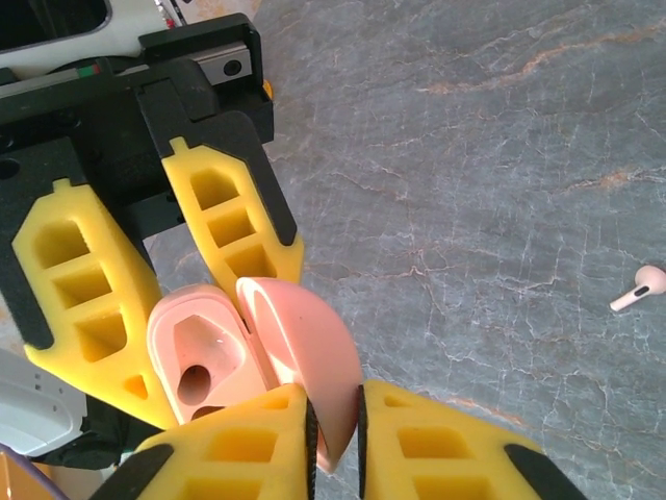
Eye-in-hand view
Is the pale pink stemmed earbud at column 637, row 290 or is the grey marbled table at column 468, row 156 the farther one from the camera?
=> The grey marbled table.
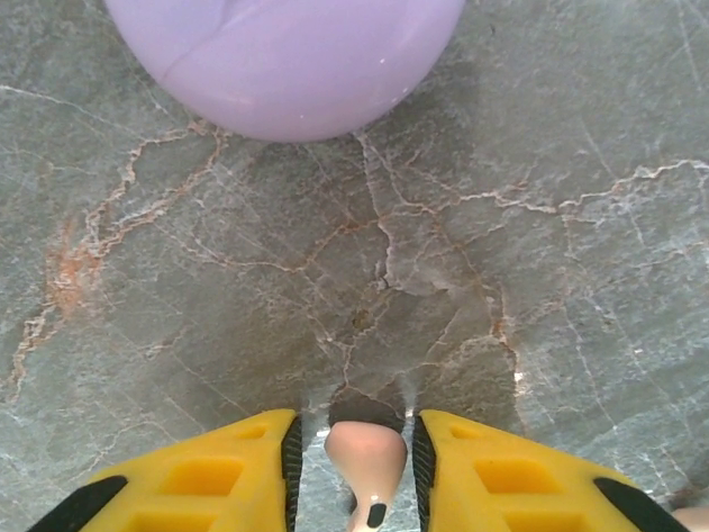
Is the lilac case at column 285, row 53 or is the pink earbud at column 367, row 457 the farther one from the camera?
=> The pink earbud.
